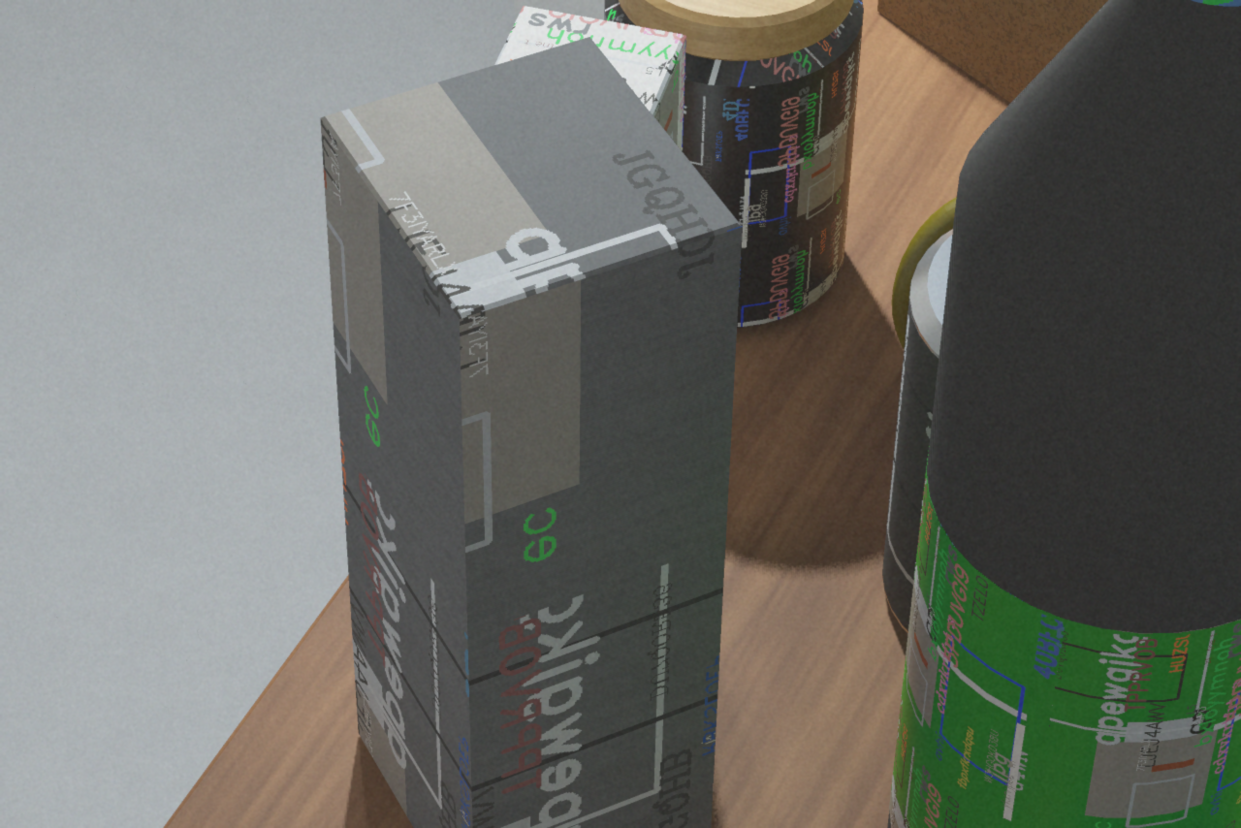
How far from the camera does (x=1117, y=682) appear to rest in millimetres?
711

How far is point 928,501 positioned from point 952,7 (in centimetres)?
37.3

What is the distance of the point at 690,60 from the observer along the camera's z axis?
0.924 meters

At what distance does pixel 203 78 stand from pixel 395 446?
1503mm

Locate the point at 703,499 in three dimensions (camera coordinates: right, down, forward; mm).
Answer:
(19, 19, 765)

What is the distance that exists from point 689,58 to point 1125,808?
276 millimetres

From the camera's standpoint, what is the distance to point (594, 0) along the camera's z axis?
7.056ft

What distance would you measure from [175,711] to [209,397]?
0.246 m

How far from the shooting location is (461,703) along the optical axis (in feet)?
2.555

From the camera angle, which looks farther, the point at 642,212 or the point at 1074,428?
the point at 642,212

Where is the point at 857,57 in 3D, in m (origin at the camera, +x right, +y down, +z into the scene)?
(0.066, -0.100, 0.948)

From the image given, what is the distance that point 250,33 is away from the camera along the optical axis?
226.6 centimetres

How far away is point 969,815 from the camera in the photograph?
0.761 metres

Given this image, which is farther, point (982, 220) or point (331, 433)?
point (331, 433)

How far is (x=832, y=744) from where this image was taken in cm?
87.9

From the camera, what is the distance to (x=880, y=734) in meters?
0.882

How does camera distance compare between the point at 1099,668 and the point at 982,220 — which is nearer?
the point at 982,220
